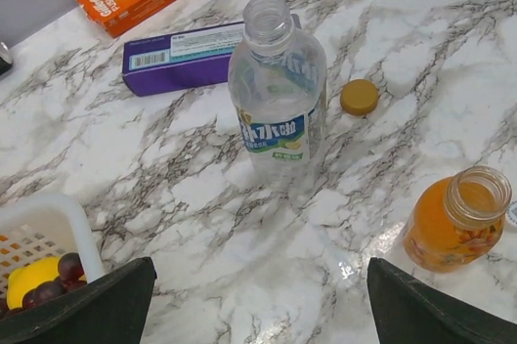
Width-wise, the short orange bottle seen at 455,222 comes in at 0.065 m.
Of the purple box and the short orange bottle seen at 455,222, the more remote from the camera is the purple box.
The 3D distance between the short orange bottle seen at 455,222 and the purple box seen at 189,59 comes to 0.319 m.
